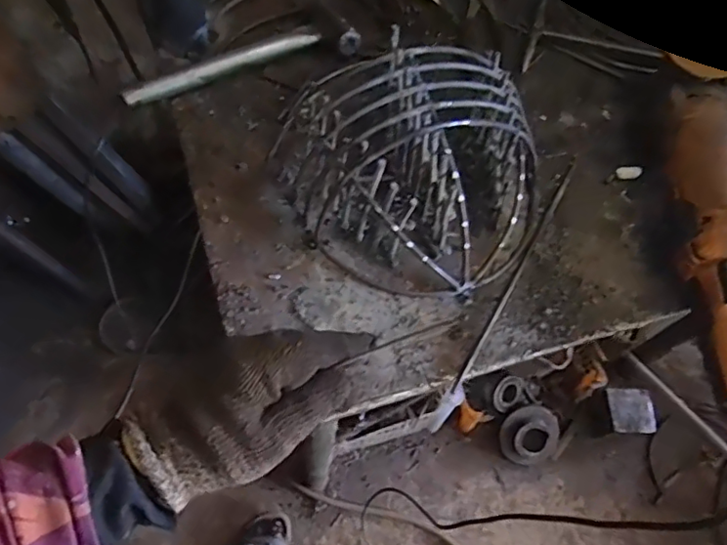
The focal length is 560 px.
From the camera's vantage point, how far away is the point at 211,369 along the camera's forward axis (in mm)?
361

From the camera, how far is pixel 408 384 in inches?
17.43

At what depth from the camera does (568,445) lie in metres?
1.304

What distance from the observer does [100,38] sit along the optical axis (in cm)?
108.8

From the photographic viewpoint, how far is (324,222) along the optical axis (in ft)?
1.676

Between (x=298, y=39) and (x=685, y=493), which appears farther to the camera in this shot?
(x=685, y=493)

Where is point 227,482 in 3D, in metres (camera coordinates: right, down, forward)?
(-0.085, 0.131, 0.349)

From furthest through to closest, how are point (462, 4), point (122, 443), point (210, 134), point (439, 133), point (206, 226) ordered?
point (462, 4) > point (210, 134) > point (206, 226) > point (439, 133) > point (122, 443)

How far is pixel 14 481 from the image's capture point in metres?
0.302

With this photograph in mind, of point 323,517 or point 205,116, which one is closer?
point 205,116

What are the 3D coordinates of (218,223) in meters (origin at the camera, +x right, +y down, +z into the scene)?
(-0.129, -0.044, 0.496)

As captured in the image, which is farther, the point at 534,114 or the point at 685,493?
the point at 685,493

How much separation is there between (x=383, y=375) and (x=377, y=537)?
90.4 cm

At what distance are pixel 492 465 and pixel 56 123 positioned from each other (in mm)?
1165

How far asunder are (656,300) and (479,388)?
825 mm

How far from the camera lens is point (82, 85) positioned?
1189mm

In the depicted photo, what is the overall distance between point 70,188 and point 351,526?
945 mm

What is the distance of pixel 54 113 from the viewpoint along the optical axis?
3.467 feet

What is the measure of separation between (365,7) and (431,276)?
0.338m

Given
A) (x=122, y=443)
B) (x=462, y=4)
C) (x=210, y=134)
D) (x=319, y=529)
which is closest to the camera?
(x=122, y=443)

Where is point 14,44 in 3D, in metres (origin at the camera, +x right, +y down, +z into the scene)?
(-0.574, -0.375, 0.918)

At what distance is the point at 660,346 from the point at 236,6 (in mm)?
1098

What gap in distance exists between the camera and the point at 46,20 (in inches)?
42.32
